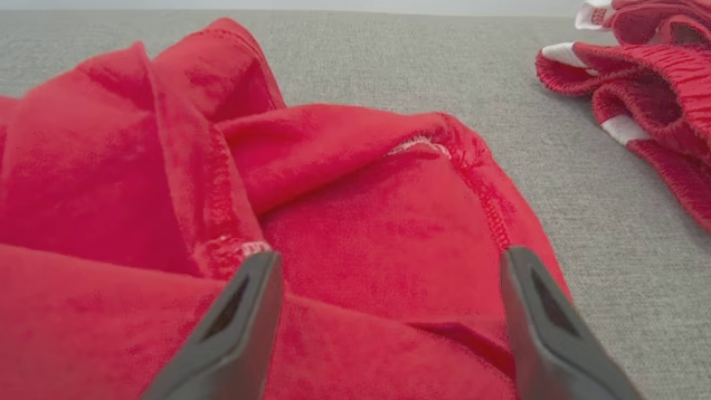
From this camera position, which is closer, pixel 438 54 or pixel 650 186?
pixel 650 186

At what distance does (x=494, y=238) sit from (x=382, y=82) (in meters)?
0.118

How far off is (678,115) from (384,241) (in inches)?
4.86

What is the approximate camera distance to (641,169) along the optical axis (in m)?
0.211

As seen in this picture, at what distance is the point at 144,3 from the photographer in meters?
0.538

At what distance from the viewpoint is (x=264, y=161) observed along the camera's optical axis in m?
0.175

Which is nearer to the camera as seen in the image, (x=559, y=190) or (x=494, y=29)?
(x=559, y=190)

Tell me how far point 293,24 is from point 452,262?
0.224m

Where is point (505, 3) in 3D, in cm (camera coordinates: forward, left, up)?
(53.3, -14.5, 18.8)

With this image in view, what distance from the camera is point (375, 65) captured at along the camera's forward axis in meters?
0.282

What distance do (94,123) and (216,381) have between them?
97 millimetres

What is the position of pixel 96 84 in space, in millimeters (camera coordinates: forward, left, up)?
(164, 72, 32)

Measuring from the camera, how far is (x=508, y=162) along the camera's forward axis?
0.211 m

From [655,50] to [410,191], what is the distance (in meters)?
0.109

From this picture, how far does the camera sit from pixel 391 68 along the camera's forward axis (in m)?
0.278

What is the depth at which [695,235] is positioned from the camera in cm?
18.1

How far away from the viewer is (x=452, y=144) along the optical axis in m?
0.204

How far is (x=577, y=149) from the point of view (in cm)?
22.1

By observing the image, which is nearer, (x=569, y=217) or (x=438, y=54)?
(x=569, y=217)

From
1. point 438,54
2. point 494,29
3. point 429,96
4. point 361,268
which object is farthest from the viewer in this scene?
point 494,29

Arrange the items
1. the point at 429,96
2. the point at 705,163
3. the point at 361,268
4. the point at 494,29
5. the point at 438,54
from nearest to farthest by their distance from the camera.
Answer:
the point at 361,268
the point at 705,163
the point at 429,96
the point at 438,54
the point at 494,29

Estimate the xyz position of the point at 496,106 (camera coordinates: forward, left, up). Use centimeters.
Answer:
(24.8, -6.4, 4.2)
